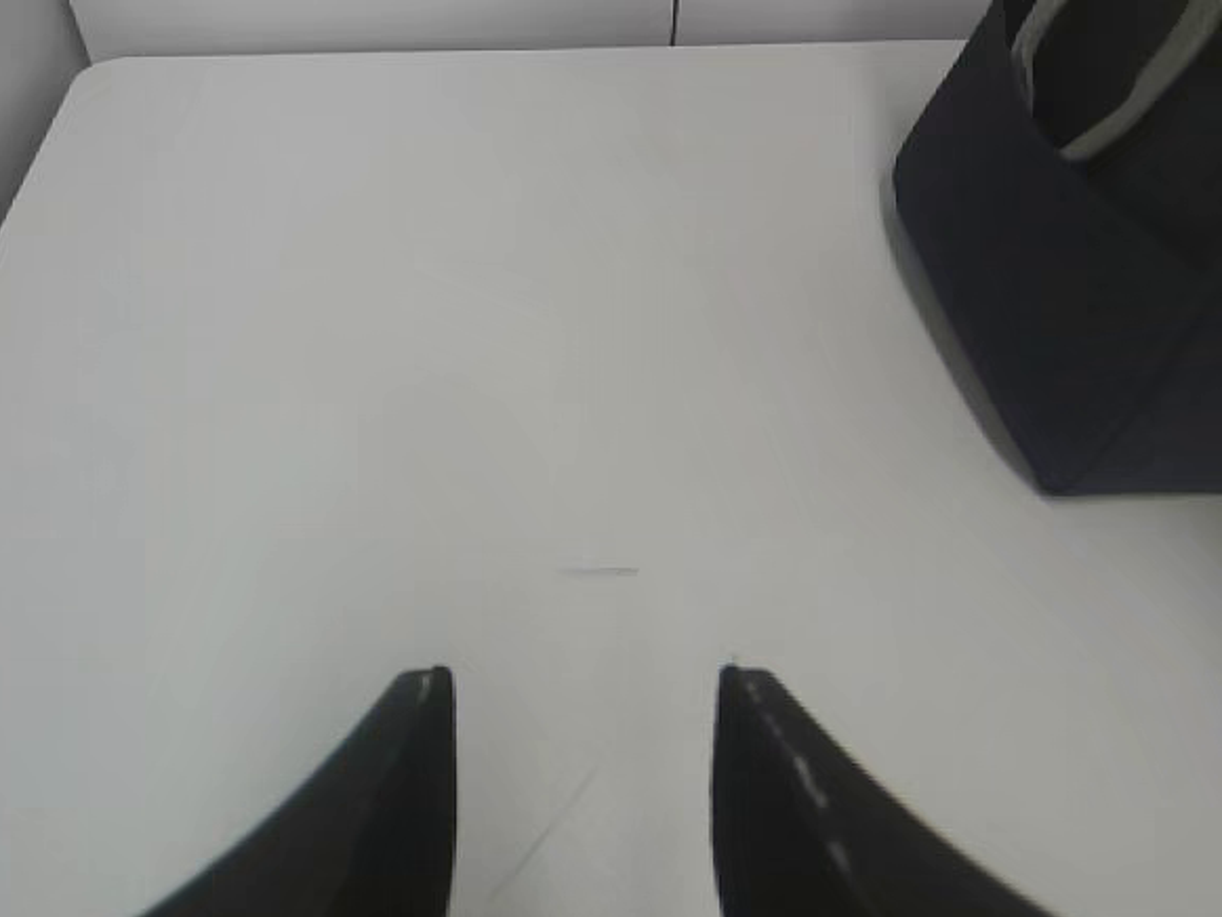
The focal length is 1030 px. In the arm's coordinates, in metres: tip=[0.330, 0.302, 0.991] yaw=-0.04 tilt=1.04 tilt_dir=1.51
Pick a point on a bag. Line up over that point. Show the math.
Bag: pixel (1061, 162)
Where the gripper would land: below the image
Error right in the image ≈ 0.203 m
Error up in the image ≈ 0.304 m
Image right, in the arm's axes = (cos(yaw), sin(yaw)) = (cos(-0.04), sin(-0.04)) = (0.999, -0.040)
Image up, in the arm's axes = (-sin(yaw), cos(yaw)) = (0.040, 0.999)
Move = error right × image right + error up × image up = 0.203 × (0.999, -0.040) + 0.304 × (0.040, 0.999) = (0.215, 0.296) m
Target = tip + move = (0.330, 0.302) + (0.215, 0.296) = (0.545, 0.598) m
Length of the move = √(0.215² + 0.296²) = 0.366 m
Lined up already (within 0.02 m)? 0.366 ≥ 0.02, so no
